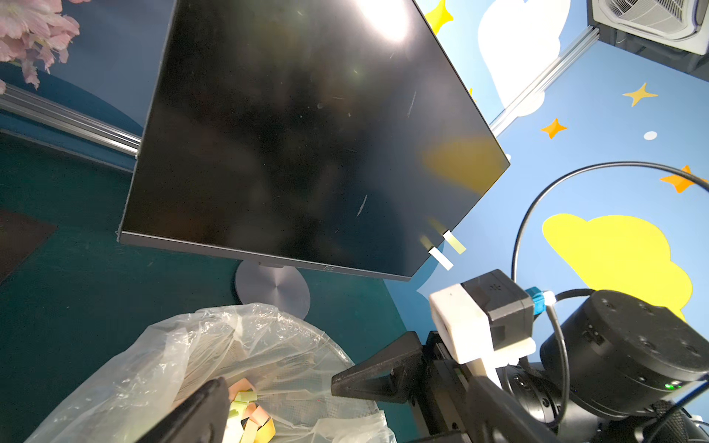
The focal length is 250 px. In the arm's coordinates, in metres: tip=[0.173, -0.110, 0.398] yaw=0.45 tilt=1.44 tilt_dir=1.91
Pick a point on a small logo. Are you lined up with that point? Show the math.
Small logo: at (329, 268)
Spot straight below the gripper: below the image
Error right in the image ≈ 0.117 m
Error up in the image ≈ 0.310 m
Image right, in the arm's axes = (cos(yaw), sin(yaw)) = (cos(0.45), sin(0.45)) = (0.900, 0.435)
Image up, in the arm's axes = (-sin(yaw), cos(yaw)) = (-0.435, 0.900)
Move = error right × image right + error up × image up = 0.117 × (0.900, 0.435) + 0.310 × (-0.435, 0.900) = (-0.030, 0.330) m
Target = tip + move = (0.173, -0.110) + (-0.030, 0.330) = (0.143, 0.220) m
Distance to move = √((-0.030)² + 0.330²) = 0.331 m
Lined up (within 0.02 m)? 0.331 ≥ 0.02, so no
